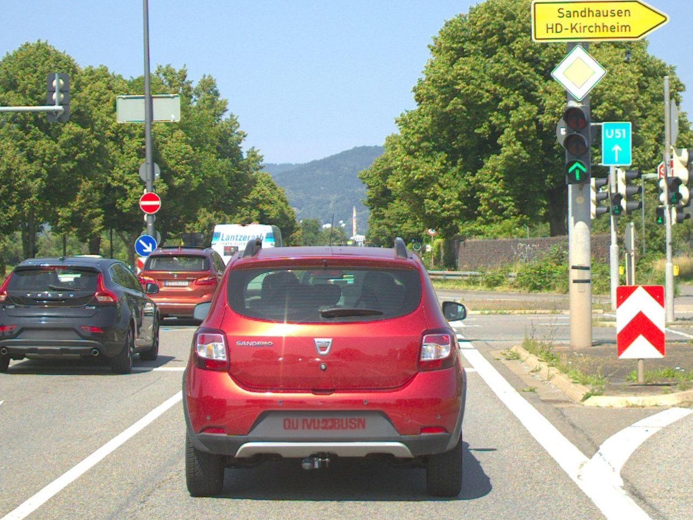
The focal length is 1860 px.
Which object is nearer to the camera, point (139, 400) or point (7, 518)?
point (7, 518)

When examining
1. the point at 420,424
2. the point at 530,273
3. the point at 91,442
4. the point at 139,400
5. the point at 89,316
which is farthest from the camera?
the point at 530,273

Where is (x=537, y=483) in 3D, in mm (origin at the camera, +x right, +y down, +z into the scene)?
(1260, 1467, 12255)

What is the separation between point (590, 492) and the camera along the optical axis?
1162 cm

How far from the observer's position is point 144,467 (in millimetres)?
13008

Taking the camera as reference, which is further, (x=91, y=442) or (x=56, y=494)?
(x=91, y=442)

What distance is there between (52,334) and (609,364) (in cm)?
693

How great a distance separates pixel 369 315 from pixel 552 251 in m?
59.4

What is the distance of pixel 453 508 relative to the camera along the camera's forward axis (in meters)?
11.1

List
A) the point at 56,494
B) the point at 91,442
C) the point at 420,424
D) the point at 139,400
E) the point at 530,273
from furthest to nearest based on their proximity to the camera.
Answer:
the point at 530,273 → the point at 139,400 → the point at 91,442 → the point at 56,494 → the point at 420,424

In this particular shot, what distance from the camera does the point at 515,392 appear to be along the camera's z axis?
2000 cm

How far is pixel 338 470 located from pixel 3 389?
10161 millimetres

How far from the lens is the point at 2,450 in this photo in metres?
14.0

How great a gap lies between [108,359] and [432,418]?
1201 cm

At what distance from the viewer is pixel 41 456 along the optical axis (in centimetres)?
1369

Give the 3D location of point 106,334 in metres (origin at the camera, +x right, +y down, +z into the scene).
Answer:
(-2.80, 0.86, 21.65)

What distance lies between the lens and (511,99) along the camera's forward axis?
78.6m

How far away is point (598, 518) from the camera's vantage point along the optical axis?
1058cm

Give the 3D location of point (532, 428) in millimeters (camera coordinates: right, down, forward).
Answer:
(1593, 1427, 15857)

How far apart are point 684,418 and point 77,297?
800cm

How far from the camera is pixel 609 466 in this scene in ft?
43.1

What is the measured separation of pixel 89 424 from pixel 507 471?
15.6 feet

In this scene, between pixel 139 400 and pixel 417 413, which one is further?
pixel 139 400
